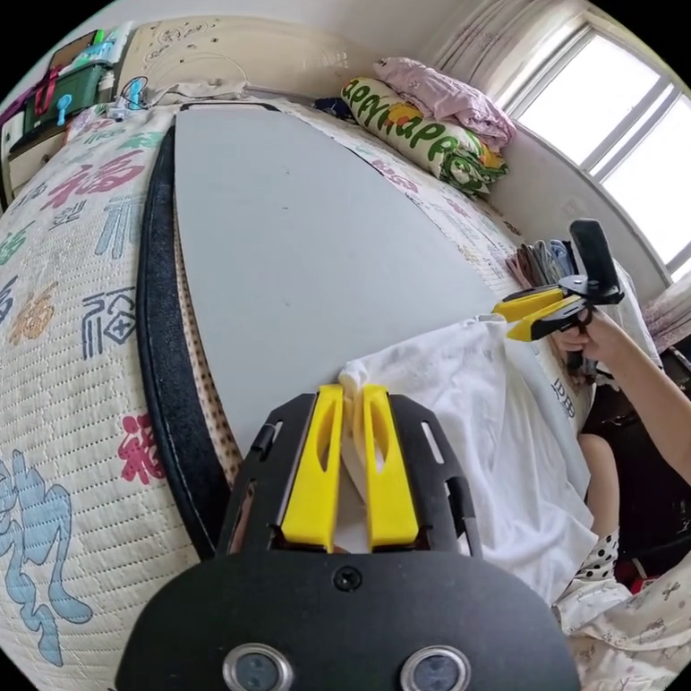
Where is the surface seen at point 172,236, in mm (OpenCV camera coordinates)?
(-213, -141, 258)

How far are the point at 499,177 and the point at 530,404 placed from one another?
177.2 centimetres

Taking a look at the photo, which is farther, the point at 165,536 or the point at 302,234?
the point at 302,234

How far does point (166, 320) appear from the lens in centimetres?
20.2

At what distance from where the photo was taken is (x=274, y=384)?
20.5 cm

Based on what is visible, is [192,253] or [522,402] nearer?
[192,253]

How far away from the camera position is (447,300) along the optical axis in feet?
1.27

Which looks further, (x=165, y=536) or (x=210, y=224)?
(x=210, y=224)

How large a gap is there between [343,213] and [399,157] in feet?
3.58

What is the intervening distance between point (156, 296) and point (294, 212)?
0.793ft

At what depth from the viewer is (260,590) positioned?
0.04 meters

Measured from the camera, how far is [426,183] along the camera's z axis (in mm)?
952

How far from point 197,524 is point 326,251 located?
33.0 cm

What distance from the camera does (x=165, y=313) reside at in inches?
8.07

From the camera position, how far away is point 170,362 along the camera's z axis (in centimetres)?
18.6

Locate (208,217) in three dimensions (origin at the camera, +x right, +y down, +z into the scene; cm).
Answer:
(-18.3, -17.6, 29.2)

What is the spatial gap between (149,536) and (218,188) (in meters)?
0.46

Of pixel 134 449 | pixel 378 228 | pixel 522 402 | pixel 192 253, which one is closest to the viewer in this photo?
pixel 134 449

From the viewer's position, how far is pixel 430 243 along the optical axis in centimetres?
49.0

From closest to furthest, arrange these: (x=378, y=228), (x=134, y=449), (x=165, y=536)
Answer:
(x=165, y=536), (x=134, y=449), (x=378, y=228)

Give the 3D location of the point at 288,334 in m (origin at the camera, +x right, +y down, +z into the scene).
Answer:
(-0.054, -0.011, 0.239)

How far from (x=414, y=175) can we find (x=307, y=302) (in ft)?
3.42

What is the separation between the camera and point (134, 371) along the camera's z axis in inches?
6.90
